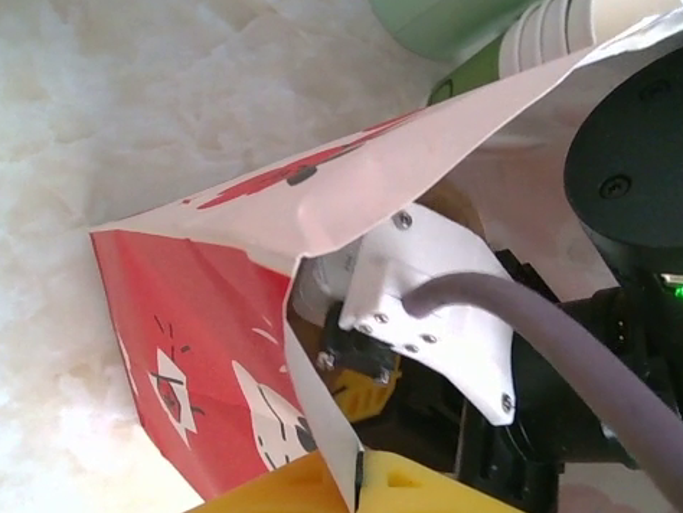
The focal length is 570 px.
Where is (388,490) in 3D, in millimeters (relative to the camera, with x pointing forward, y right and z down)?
(75, 6, 32)

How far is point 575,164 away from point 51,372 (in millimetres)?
266

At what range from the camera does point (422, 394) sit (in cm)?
20.5

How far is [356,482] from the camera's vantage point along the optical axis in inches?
3.01

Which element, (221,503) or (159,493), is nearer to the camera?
(221,503)

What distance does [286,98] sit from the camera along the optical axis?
0.359m

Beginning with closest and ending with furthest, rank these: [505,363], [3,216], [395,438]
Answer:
[505,363] < [395,438] < [3,216]

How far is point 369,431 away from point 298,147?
20.2 cm

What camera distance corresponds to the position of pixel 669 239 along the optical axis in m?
0.102

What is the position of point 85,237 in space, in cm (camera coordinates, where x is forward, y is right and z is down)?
(29.8, -13.4, -1.0)

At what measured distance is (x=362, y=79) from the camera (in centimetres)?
38.6

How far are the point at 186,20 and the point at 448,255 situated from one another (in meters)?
0.243

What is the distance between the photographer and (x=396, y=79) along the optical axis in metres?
0.400

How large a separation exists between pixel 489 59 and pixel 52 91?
23.9cm

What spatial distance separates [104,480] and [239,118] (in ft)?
0.704

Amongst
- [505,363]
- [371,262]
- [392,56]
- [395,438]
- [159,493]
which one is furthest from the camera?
[392,56]

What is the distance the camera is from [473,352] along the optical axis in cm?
17.2

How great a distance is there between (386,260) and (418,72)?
28.5 cm

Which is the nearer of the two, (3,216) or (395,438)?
(395,438)

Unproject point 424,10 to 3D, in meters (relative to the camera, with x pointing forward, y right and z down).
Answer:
(0.368, 0.054, -0.158)

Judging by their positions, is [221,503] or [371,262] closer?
[221,503]

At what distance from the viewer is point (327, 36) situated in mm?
376

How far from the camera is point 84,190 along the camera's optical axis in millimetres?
300
